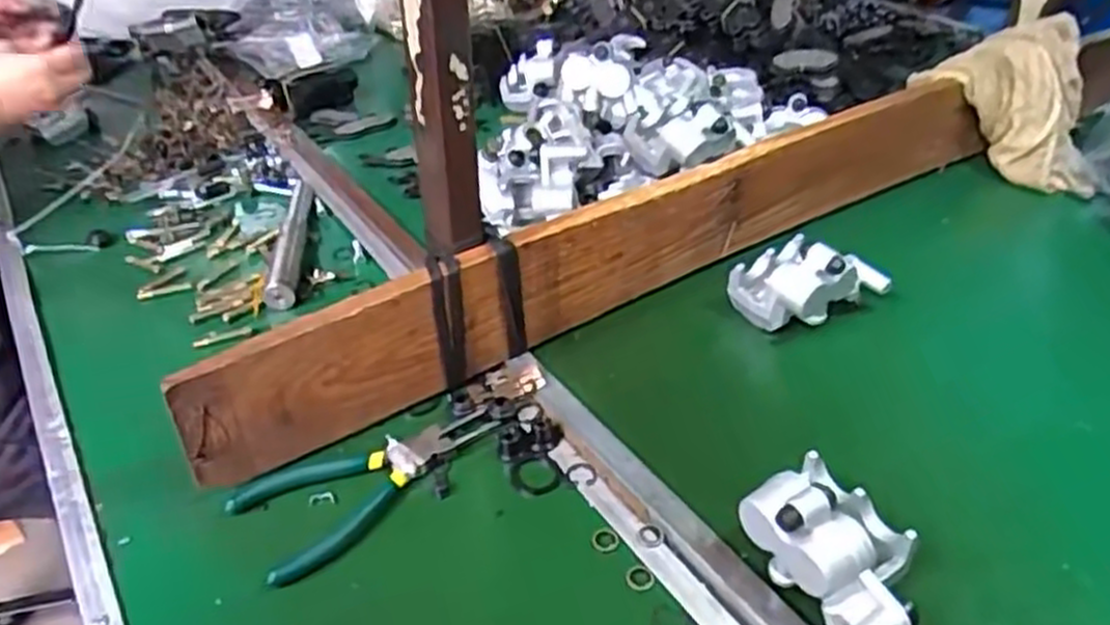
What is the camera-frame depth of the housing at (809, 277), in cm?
62.6
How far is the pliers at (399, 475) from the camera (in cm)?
50.6
